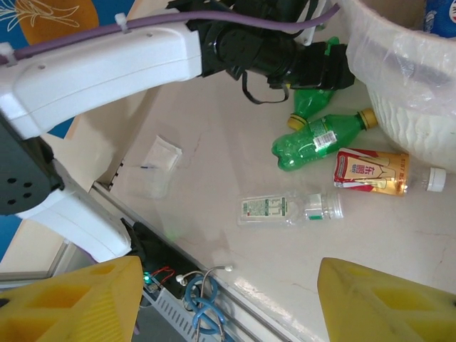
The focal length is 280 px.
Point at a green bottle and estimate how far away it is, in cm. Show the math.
Location: (326, 135)
Edge pixels: (317, 120), (332, 152)
Size in the image = sqrt((332 - 317)^2 + (152 - 120)^2) = 35 px
Physical size ≈ 5.3 cm
Depth = focal length * physical size / size in the image = 280 * 5.3 / 35 = 42.4 cm
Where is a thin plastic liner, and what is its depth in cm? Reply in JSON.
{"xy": [406, 65], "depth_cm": 17.4}
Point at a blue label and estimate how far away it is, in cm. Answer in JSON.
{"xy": [440, 11], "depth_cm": 22.8}
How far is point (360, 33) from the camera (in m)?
0.191
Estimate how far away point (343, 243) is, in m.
0.419
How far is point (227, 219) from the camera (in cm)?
52.6
